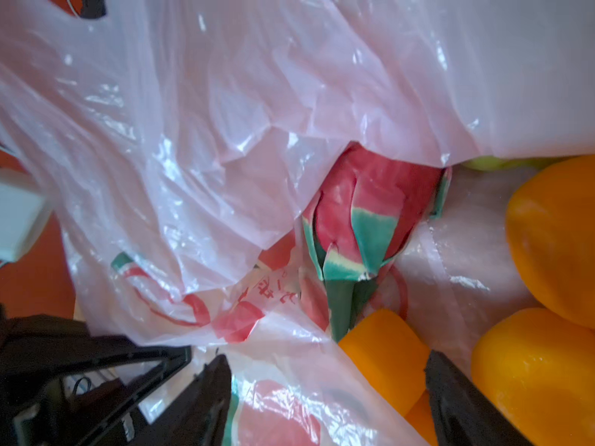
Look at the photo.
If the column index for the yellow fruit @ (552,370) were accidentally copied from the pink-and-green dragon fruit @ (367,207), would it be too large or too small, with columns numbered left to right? Too small
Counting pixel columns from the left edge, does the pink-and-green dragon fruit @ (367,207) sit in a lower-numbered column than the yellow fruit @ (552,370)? Yes
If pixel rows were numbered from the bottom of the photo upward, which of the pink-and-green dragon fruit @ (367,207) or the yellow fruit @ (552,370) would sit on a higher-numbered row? The pink-and-green dragon fruit
